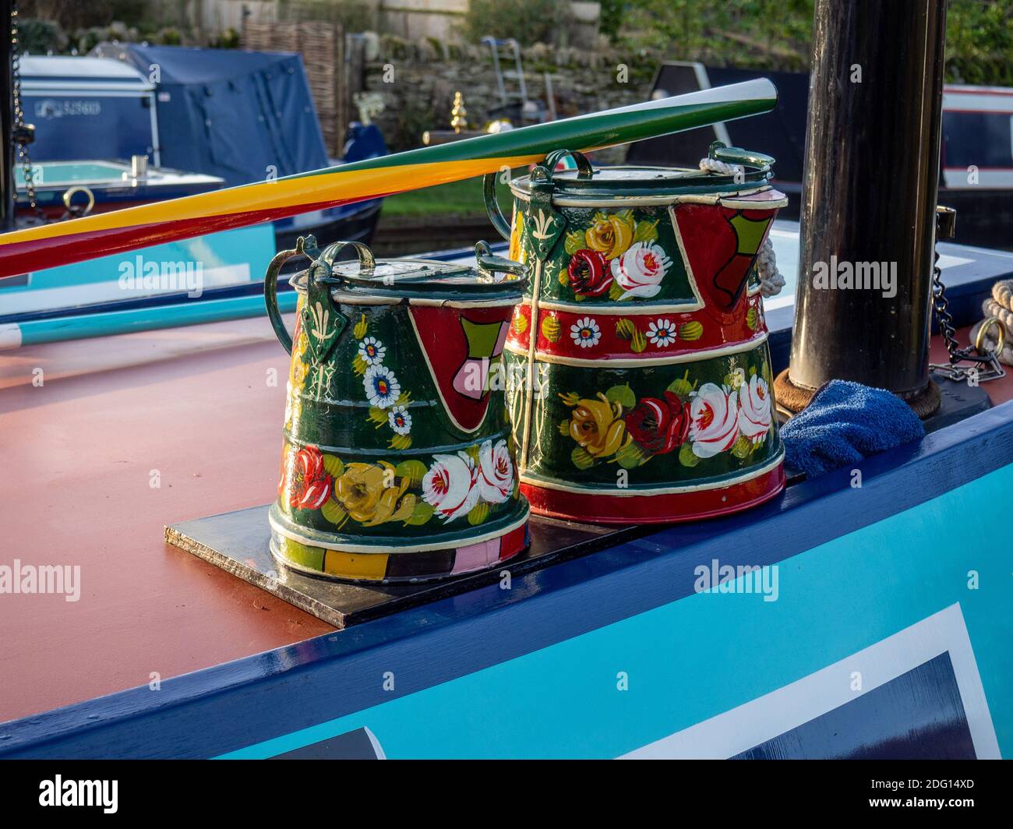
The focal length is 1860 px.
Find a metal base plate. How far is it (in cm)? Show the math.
Position in the image: (364, 602)
Opposite edges: (169, 541), (647, 529)
Span in pixels = √((647 − 169)² + (541 − 529)²) = 478 px
Actual span ≈ 45.1 cm
Distance = focal length × actual span / span in pixels = 1860 × 45.1 / 478 = 175.5 cm
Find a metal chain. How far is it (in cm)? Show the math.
Position in the image: (947, 322)
Opposite edges: (937, 209), (969, 377)
Span in pixels = √((969 − 937)² + (377 − 209)²) = 171 px
Actual span ≈ 22.6 cm
Distance = focal length × actual span / span in pixels = 1860 × 22.6 / 171 = 245.8 cm
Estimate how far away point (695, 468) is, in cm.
182.2
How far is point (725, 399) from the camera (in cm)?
180.9
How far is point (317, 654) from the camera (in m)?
1.58
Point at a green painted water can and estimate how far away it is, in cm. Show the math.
Position in the image: (644, 340)
Opposite edges: (640, 167), (647, 520)
Span in pixels = √((647 − 640)² + (520 − 167)²) = 353 px
Actual span ≈ 34.1 cm
Distance = focal length × actual span / span in pixels = 1860 × 34.1 / 353 = 179.7 cm
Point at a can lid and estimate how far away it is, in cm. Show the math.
Position in the image: (424, 276)
Opposite edges: (294, 276), (525, 279)
Span in pixels = √((525 − 294)² + (279 − 276)²) = 231 px
Actual span ≈ 20.6 cm
Distance = focal length × actual span / span in pixels = 1860 × 20.6 / 231 = 165.9 cm
